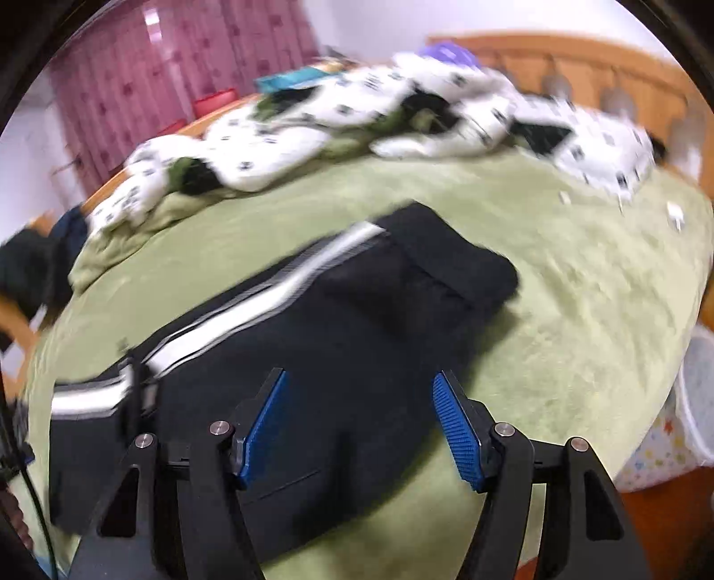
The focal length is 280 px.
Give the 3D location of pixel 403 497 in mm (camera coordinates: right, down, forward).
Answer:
(27, 126, 145)

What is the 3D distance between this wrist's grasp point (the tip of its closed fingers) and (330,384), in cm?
7.5

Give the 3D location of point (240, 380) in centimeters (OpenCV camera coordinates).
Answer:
(-10.7, 6.7, 21.7)

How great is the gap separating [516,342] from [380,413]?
12.6 cm

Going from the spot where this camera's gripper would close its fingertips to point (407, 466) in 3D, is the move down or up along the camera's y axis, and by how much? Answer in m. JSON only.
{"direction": "down", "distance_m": 0.072}

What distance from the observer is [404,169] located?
1.628 feet

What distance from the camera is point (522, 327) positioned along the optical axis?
0.207 m

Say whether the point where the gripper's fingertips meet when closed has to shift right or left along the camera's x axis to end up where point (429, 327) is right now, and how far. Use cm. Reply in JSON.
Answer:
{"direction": "right", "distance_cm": 4.4}

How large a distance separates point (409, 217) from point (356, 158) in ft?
1.470

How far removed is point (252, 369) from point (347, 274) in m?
0.119

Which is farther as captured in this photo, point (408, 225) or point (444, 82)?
point (444, 82)

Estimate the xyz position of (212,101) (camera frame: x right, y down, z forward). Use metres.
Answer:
(-1.135, -1.535, 1.418)

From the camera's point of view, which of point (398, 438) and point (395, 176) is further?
point (395, 176)

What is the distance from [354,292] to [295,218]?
0.272m

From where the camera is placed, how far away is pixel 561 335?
190mm

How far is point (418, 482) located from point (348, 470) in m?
0.047

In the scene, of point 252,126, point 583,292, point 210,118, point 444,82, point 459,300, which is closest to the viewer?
point 459,300

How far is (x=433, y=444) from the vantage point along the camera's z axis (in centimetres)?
16.5

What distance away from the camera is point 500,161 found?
46.5cm

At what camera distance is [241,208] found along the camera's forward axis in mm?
552

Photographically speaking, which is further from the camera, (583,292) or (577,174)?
(577,174)

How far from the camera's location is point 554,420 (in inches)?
5.89

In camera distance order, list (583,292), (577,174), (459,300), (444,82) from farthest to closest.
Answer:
(444,82)
(577,174)
(583,292)
(459,300)

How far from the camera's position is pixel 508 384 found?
0.588 ft

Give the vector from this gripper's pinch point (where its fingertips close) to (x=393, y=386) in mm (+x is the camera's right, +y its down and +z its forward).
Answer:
(20, 19, 51)

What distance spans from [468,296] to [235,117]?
0.799m

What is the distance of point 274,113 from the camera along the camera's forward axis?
545 mm
